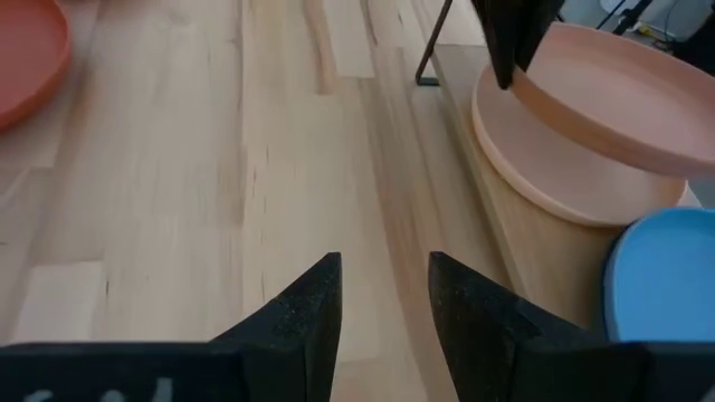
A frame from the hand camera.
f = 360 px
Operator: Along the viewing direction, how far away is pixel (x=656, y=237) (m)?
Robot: 0.261
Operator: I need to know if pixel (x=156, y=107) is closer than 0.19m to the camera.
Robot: No
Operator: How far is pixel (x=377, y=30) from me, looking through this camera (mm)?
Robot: 425
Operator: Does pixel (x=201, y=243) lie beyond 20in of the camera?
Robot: No
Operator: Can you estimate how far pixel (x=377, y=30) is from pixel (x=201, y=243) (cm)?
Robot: 31.3
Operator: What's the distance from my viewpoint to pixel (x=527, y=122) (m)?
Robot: 0.311
